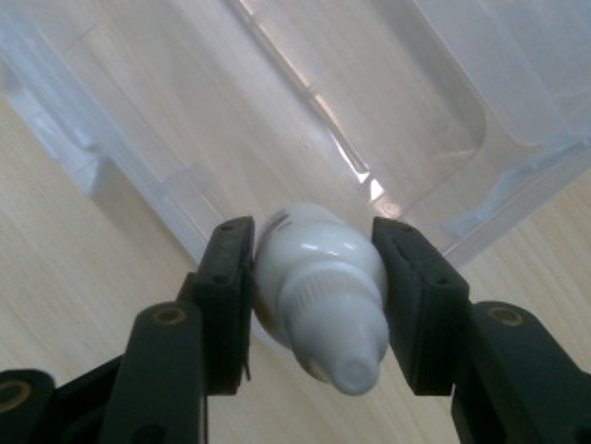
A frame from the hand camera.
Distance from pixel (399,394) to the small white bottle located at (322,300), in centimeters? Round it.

About 24 centimeters apart.

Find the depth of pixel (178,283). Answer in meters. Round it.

The camera is 0.26 meters from pixel (178,283).

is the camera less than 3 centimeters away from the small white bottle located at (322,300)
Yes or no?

No

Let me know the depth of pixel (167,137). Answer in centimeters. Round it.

Roughly 25 centimeters.

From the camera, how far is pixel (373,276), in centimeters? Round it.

About 9 centimeters from the camera.

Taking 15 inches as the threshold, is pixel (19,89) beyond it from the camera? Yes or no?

No

